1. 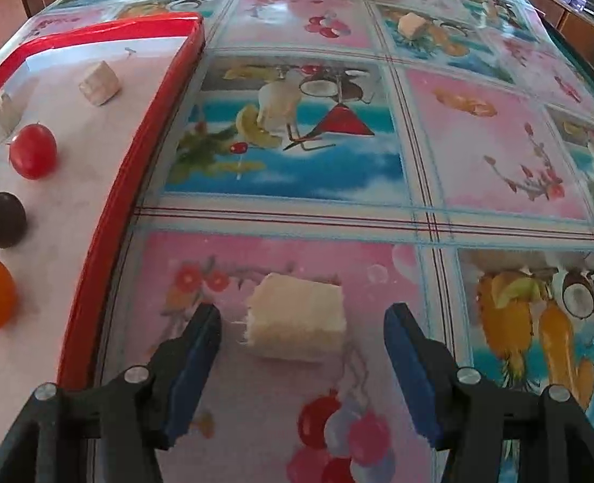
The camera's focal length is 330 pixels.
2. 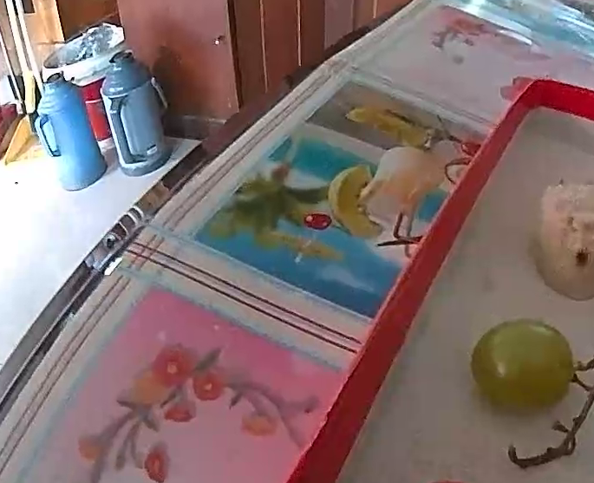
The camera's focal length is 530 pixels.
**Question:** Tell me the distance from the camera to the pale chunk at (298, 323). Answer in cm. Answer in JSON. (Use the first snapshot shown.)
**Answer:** {"value_cm": 11.0}

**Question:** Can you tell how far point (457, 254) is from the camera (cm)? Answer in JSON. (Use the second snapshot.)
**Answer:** {"value_cm": 17.1}

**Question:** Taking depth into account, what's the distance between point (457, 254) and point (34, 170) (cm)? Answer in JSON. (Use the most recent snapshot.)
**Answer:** {"value_cm": 182.3}

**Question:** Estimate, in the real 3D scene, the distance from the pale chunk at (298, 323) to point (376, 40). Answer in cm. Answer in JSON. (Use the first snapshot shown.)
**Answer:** {"value_cm": 24.0}

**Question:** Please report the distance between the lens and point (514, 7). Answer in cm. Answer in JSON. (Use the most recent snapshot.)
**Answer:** {"value_cm": 37.2}

